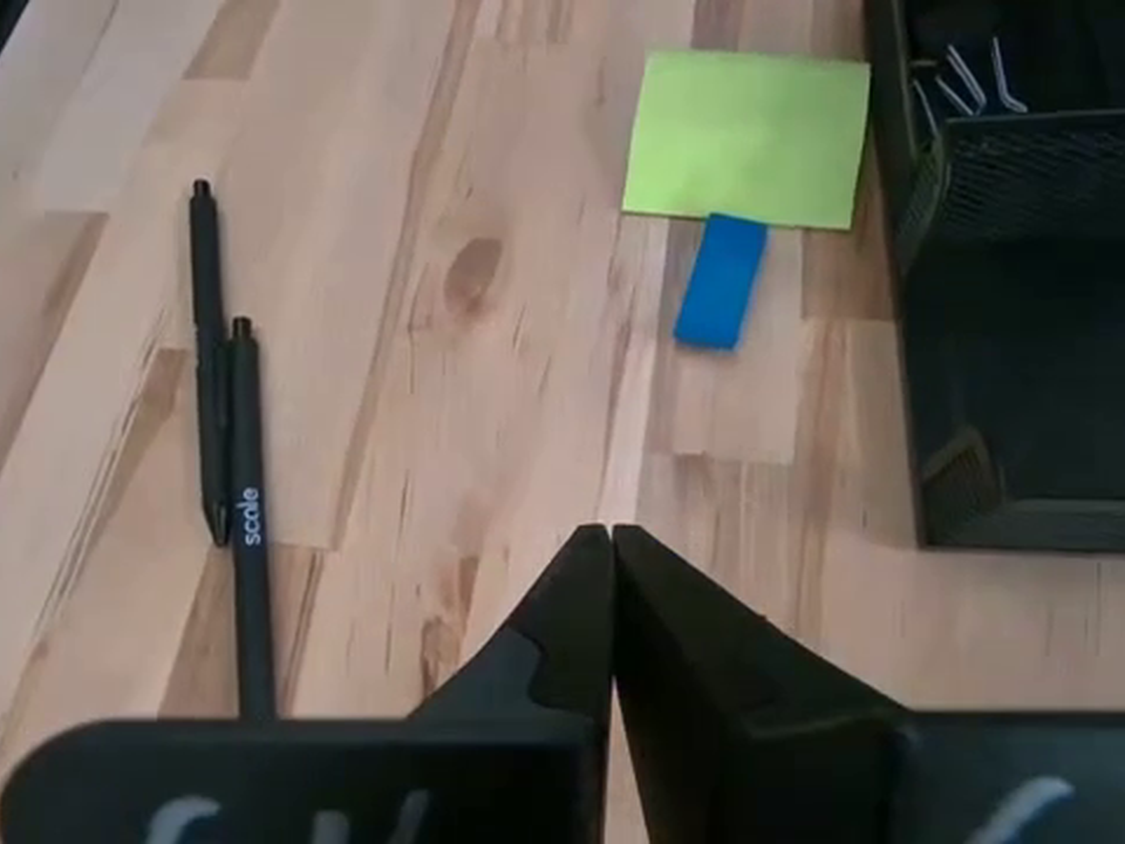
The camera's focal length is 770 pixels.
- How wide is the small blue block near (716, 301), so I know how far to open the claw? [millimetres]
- ~19 millimetres
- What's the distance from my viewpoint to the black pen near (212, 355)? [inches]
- ~10.1 inches
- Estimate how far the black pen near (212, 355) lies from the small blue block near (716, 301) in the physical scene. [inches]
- ~6.6 inches
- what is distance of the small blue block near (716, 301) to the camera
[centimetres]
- ~23.7 centimetres
